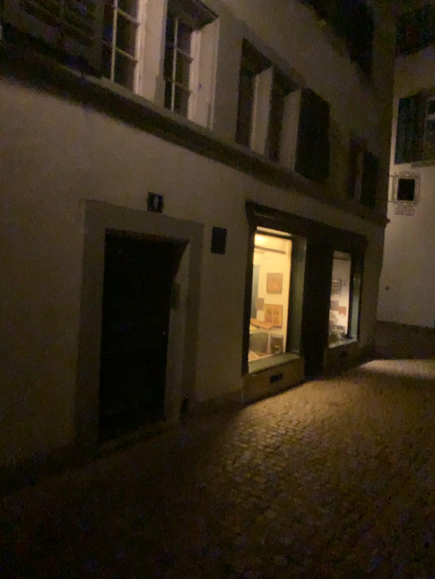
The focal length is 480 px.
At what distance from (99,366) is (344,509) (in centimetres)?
223

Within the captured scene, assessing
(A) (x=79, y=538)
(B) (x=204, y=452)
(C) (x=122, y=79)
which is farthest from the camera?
(B) (x=204, y=452)

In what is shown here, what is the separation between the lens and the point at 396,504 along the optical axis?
11.8 feet

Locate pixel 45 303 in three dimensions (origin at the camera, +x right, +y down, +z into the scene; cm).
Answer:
(-121, 14, 338)

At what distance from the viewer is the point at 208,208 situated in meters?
4.93

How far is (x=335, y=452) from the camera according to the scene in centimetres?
453

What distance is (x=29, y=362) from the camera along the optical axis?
329 centimetres

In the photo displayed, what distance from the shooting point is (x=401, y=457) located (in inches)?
179

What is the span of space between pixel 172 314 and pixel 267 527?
229 centimetres

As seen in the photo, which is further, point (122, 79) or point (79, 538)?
point (122, 79)

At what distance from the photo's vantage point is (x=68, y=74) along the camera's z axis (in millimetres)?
3332

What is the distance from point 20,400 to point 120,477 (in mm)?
990

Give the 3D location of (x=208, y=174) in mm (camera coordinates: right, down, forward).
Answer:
(-83, -1114, 4891)

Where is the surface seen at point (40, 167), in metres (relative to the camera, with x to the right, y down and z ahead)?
(-1.20, -0.79, 3.26)

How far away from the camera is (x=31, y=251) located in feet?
10.7

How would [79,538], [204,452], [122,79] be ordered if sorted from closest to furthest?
[79,538] → [122,79] → [204,452]

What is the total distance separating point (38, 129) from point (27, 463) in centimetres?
230

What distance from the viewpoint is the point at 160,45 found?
14.1 ft

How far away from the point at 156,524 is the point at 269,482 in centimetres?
111

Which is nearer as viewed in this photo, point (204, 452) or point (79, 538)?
point (79, 538)

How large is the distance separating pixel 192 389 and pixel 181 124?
2.64 m

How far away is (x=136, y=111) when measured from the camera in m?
3.94
